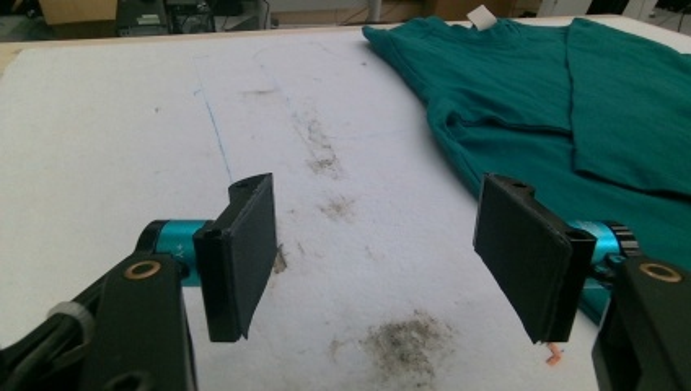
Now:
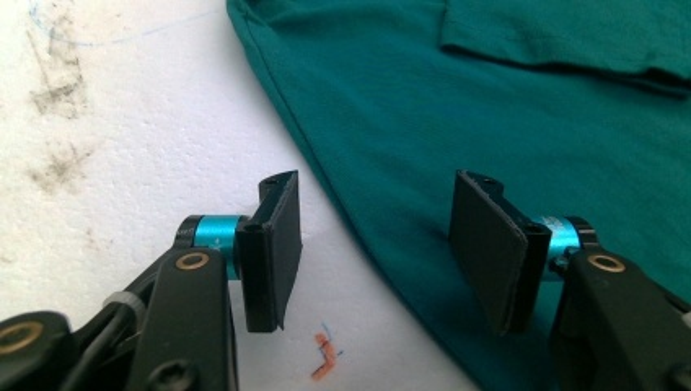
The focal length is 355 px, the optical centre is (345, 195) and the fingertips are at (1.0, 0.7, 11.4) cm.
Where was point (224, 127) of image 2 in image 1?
[438, 198]
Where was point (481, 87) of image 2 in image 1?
[613, 200]
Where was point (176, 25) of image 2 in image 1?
[387, 134]
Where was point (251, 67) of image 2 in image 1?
[450, 165]
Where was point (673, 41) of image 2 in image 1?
out of view
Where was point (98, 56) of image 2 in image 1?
[342, 145]
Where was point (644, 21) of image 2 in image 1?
out of view
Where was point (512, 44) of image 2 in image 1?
[628, 176]
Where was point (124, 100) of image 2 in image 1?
[367, 173]
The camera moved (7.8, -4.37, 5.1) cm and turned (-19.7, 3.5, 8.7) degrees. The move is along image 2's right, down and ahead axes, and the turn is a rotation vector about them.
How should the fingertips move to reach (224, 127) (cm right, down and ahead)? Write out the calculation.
Same point in image 1: (438, 198)
Lens distortion: small
Corrected for the turn = (438, 198) rotated by (19.7, -3.5, -8.7) degrees = (410, 59)
Shift in x = 410 − 224 = 186 px
Pixels from centre = 410 − 345 = 65 px
Depth = (focal length × move right − pixels from centre × move ahead) / shift = (355 × 7.8 − 65 × 5.1) / 186 = (2769 − 331.5) / 186 = 2437.5 / 186 = 13.1 cm
Right of the camera = (x − centre x) × depth / focal length = (224 − 345) × 13.1 / 355 = -4.5 cm
Down from the camera = (y − centre y) × depth / focal length = (127 − 195) × 13.1 / 355 = -2.5 cm
From the fingertips = (right, down, depth) − fingertips = (-4.5, -2.5, 13.1) − (1.0, 0.7, 11.4) = (-5.5, -3.2, 1.7) cm
Would closing now pinch that exact spot? no
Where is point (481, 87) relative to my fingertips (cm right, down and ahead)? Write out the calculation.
Same point in image 1: (613, 200)
Lens distortion: small
Corrected for the turn = (613, 200) rotated by (19.7, -3.5, -8.7) degrees = (587, 35)
Shift in x = 587 − 481 = 106 px
Pixels from centre = 587 − 345 = 242 px
Depth = (focal length × move right − pixels from centre × move ahead) / shift = (355 × 7.8 − 242 × 5.1) / 106 = (2769 − 1234.2) / 106 = 1534.8 / 106 = 14.5 cm
Right of the camera = (x − centre x) × depth / focal length = (481 − 345) × 14.5 / 355 = 5.6 cm
Down from the camera = (y − centre y) × depth / focal length = (87 − 195) × 14.5 / 355 = -4.4 cm
From the fingertips = (right, down, depth) − fingertips = (5.6, -4.4, 14.5) − (1.0, 0.7, 11.4) = (4.6, -5.1, 3.1) cm
Would closing now pinch that exact spot? no
